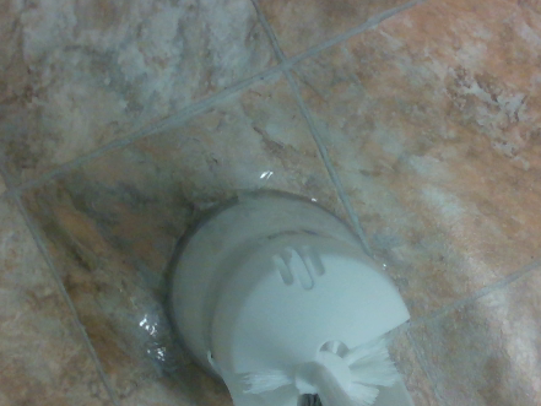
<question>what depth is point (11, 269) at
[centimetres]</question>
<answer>46.8 cm</answer>
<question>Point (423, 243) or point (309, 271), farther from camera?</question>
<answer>point (423, 243)</answer>
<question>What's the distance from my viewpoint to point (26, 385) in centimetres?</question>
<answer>47.3 cm</answer>
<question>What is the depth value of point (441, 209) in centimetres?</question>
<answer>51.0 cm</answer>
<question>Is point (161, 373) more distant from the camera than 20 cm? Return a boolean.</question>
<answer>true</answer>
